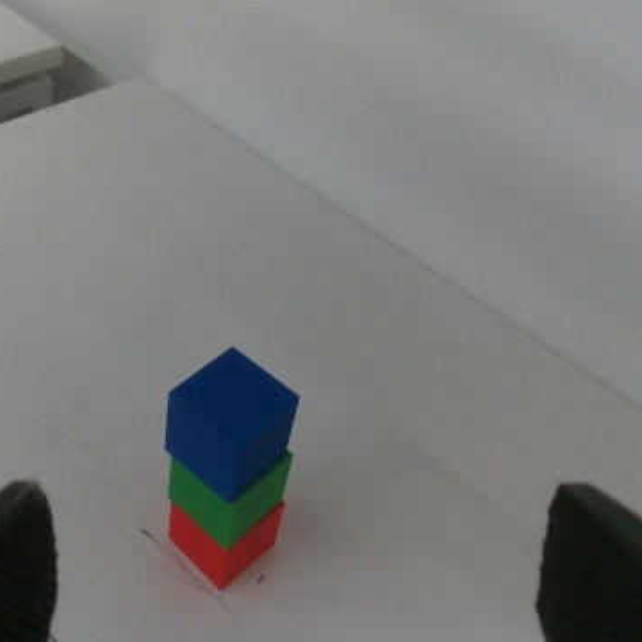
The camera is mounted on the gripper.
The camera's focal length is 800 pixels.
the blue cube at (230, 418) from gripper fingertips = 290mm
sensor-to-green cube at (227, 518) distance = 443mm
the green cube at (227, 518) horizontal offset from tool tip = Left 24mm
